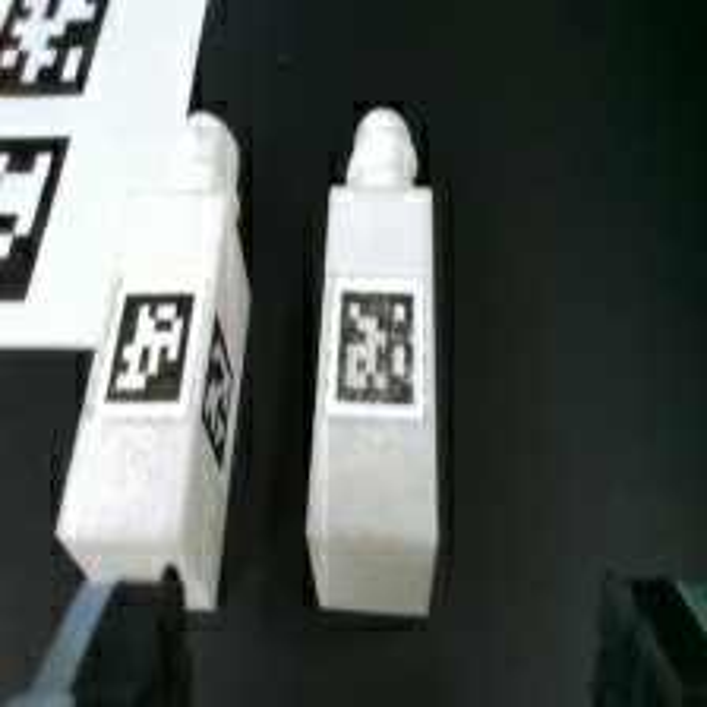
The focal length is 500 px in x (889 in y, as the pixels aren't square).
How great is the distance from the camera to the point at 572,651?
0.13m

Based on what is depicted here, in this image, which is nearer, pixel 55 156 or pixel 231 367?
pixel 231 367

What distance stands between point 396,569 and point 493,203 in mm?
95

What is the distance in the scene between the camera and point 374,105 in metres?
0.20

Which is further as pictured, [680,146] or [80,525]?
[680,146]

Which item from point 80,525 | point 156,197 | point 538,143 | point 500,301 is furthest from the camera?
point 538,143

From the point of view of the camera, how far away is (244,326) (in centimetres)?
16.2

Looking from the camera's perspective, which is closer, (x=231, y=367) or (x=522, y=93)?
(x=231, y=367)

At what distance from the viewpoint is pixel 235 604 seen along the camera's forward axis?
0.14m

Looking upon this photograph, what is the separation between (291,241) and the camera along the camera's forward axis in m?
0.18

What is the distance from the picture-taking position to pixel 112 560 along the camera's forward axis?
118 mm

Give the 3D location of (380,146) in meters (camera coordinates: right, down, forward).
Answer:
(0.007, -0.036, 0.156)

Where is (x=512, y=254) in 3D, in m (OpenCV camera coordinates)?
(0.054, -0.018, 0.174)

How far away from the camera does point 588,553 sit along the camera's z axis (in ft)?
0.46

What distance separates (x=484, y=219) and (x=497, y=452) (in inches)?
2.06

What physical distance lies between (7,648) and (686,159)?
0.24m

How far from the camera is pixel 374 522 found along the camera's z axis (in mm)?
111

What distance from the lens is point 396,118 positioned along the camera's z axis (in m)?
0.16

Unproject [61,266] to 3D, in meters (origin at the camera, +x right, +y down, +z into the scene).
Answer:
(-0.105, -0.016, 0.177)

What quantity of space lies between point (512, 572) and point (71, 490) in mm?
114

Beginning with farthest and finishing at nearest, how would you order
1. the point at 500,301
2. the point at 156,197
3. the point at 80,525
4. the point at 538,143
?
the point at 538,143, the point at 500,301, the point at 156,197, the point at 80,525

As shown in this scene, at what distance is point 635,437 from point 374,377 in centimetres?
8.5

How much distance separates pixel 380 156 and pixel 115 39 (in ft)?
0.44
